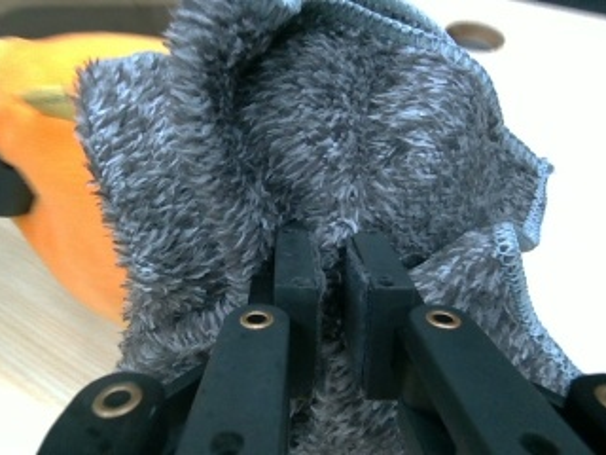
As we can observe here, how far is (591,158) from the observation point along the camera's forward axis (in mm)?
268

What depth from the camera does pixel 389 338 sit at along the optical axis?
79 mm

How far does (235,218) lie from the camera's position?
0.093 m

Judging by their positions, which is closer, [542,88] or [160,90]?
[160,90]

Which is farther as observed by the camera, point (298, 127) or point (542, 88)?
point (542, 88)

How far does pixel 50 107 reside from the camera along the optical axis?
116mm

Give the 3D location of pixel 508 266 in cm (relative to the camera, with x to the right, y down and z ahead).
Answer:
(5.2, 1.0, 10.6)

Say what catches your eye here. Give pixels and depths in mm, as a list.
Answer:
- grey fleece cloth [345,143]: 111 mm

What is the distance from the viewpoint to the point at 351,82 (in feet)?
0.386

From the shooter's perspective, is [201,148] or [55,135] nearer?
[201,148]

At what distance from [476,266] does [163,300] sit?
0.251 ft

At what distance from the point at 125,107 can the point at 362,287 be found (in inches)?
2.61

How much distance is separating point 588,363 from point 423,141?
0.485ft

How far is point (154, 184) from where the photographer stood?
93 mm

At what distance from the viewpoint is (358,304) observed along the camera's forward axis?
0.273ft

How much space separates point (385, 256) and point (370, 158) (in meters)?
0.037

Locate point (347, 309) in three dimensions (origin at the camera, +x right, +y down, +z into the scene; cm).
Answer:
(1.0, 1.8, 9.3)

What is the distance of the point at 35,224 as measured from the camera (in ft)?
0.486
